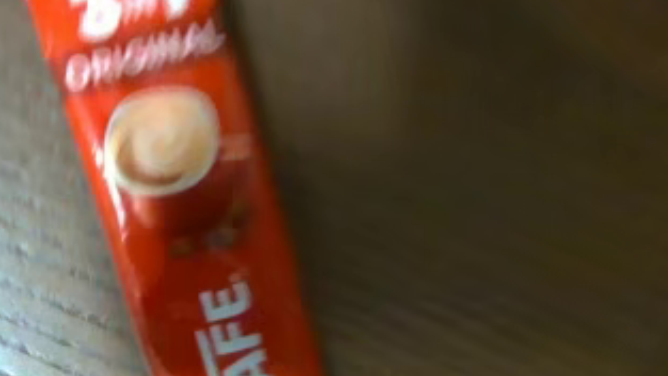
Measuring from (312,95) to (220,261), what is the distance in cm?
3.4

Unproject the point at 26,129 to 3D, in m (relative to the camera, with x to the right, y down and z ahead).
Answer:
(-0.053, -0.010, 0.113)

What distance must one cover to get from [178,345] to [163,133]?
0.124ft

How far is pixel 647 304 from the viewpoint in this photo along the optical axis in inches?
6.03

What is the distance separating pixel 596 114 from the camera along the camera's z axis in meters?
0.145

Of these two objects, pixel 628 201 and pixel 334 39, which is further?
pixel 628 201

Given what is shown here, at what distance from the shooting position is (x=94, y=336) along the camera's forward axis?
0.120 metres

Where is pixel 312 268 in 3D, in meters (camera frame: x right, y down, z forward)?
(-0.004, 0.015, 0.131)

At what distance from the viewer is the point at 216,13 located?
118mm

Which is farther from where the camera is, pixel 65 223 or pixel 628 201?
pixel 628 201

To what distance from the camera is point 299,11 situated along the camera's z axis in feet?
0.410

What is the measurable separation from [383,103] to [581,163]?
1.69 inches

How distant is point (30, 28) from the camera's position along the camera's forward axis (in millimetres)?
111

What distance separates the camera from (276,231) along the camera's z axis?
0.125 meters

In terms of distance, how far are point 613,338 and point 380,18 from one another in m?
0.082

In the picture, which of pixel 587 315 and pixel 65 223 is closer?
pixel 65 223

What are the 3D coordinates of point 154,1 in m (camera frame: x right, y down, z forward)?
(-0.030, -0.031, 0.113)

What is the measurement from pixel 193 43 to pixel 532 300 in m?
0.084

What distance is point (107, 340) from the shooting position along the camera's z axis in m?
0.121

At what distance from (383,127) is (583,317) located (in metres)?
0.058

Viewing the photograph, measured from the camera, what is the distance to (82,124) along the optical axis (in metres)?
0.113
